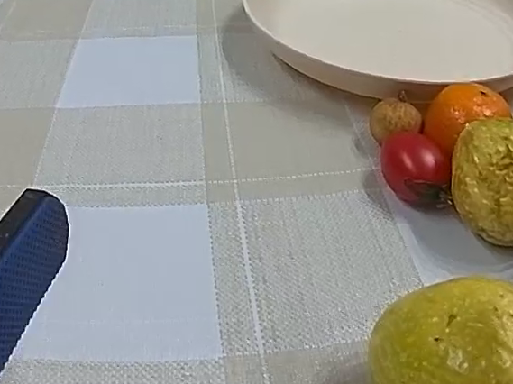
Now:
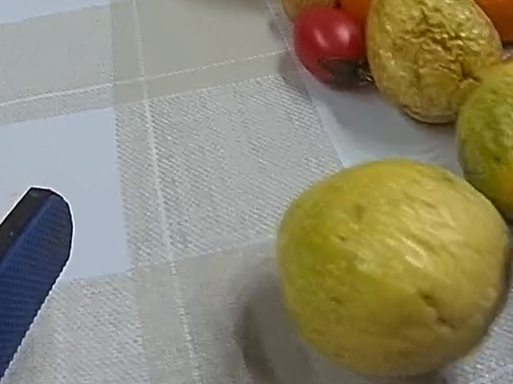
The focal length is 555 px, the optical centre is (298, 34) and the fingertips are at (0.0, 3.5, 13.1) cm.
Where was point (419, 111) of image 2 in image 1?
[495, 235]
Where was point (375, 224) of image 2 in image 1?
[464, 329]
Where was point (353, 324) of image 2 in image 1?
out of view
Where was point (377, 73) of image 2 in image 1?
[459, 198]
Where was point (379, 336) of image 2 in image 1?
out of view
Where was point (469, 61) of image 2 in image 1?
out of view
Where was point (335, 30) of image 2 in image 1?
[421, 155]
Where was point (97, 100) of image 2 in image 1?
[189, 196]
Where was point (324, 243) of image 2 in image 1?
[419, 343]
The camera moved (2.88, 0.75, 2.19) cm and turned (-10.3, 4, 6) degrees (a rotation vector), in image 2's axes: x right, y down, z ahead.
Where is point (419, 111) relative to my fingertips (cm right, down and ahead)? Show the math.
Same point in image 1: (495, 235)
Lens distortion: too large to triangulate
Depth ~ 22.4 cm
Right of the camera = (x - centre x) * depth / focal length = (419 - 298) * 22.4 / 555 = 4.9 cm
Down from the camera = (y - centre y) * depth / focal length = (111 - 34) * 22.4 / 555 = 3.1 cm
Offset = (right, down, depth) - fingertips = (4.9, 3.1, 22.4) - (0.0, 3.5, 13.1) = (4.9, -0.4, 9.3) cm
Would closing now pinch that exact spot? no
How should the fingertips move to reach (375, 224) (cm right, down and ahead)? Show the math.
Same point in image 1: (464, 329)
Lens distortion: too large to triangulate
Depth ~ 12.5 cm
Right of the camera ~ 1.8 cm
Down from the camera ~ 4.5 cm
Offset = (right, down, depth) - fingertips = (1.8, 4.5, 12.5) - (0.0, 3.5, 13.1) = (1.8, 1.0, -0.6) cm
Would closing now pinch that exact spot? yes
